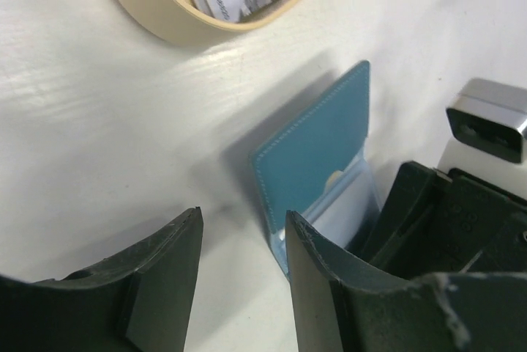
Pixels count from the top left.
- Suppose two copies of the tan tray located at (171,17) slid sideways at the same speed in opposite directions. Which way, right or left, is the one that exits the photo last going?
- Right.
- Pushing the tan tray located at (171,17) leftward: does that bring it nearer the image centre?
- No.
